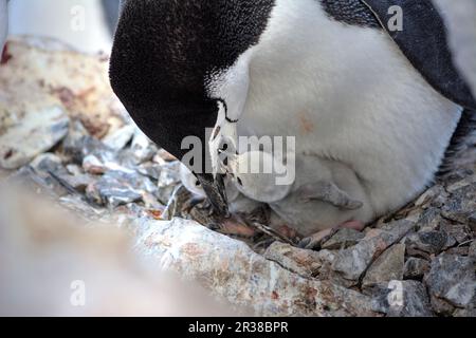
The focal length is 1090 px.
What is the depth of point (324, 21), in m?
1.16
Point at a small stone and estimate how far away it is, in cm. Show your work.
Pixel: (369, 249)
Edges: (336, 271), (412, 222)
Size in pixels = √((412 - 336)² + (271 - 222)²) = 90 px
Real size ≈ 9.3 cm
Distance from the camera = focal length × real size / size in pixels = 1090 × 9.3 / 90 = 112.6 cm
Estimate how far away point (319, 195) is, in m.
1.23
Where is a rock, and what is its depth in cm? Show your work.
Pixel: (241, 271)
Edges: (131, 225), (374, 314)
Size in pixels = √((374 - 131)² + (314 - 225)²) = 259 px
Real size ≈ 24.5 cm
Distance from the camera = focal length × real size / size in pixels = 1090 × 24.5 / 259 = 103.1 cm
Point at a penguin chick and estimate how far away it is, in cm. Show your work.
Pixel: (304, 191)
Edges: (230, 171), (372, 211)
Size in pixels = √((372 - 230)² + (211 - 171)²) = 148 px
Real size ≈ 17.0 cm
Distance from the camera = focal length × real size / size in pixels = 1090 × 17.0 / 148 = 125.2 cm
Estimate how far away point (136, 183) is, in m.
1.39
